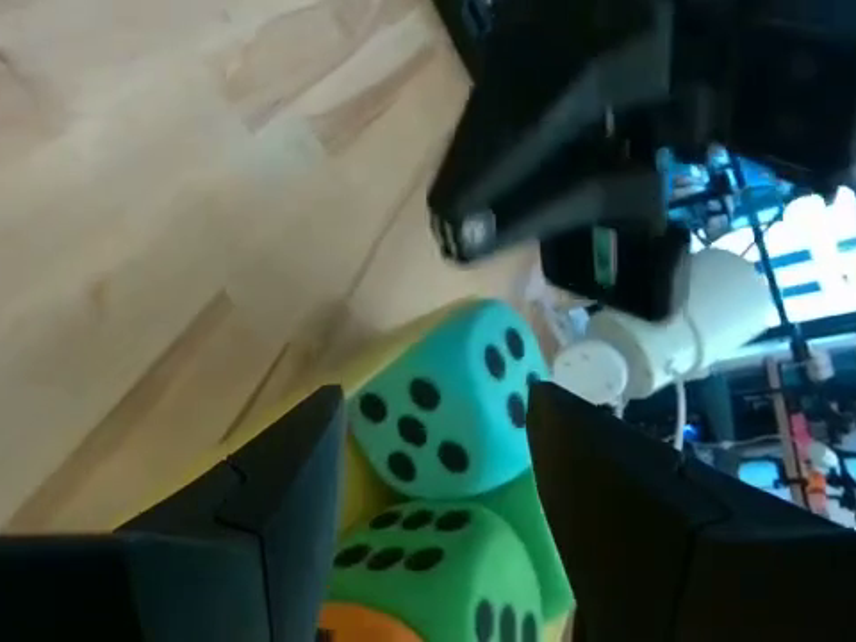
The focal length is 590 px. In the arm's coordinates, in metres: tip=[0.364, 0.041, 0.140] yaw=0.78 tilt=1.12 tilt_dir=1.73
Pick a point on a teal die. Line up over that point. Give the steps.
Teal die: pixel (439, 409)
Going straight down, the gripper lands at: (76, 504)
Gap right in the image ≈ 0.126 m
Gap up in the image ≈ 0.052 m
Image right, in the arm's axes = (cos(yaw), sin(yaw)) = (cos(0.78), sin(0.78)) = (0.711, 0.703)
Image up, in the arm's axes = (-sin(yaw), cos(yaw)) = (-0.703, 0.711)
Move = gap right × image right + gap up × image up = 0.126 × (0.711, 0.703) + 0.052 × (-0.703, 0.711) = (0.053, 0.126) m
Goal = tip + move = (0.364, 0.041) + (0.053, 0.126) = (0.417, 0.167) m
Distance to move = √(0.053² + 0.126²) = 0.137 m
Already lined up (within 0.02 m)? 0.137 ≥ 0.02, so no
